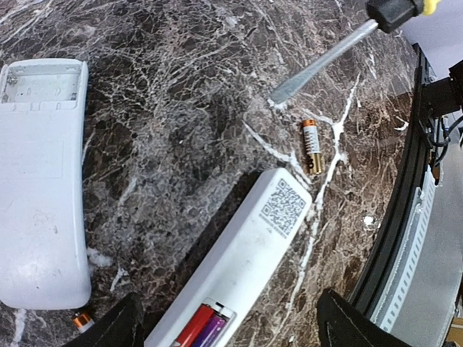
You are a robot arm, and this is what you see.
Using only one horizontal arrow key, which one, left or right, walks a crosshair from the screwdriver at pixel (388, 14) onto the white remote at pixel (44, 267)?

left

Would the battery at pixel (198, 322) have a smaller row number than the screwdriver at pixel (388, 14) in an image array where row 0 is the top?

no

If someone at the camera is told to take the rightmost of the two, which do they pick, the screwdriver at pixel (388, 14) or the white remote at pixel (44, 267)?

the screwdriver

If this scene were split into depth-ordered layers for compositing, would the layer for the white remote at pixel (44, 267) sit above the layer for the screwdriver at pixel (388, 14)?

no

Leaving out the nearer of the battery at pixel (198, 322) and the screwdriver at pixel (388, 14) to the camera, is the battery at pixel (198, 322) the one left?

yes

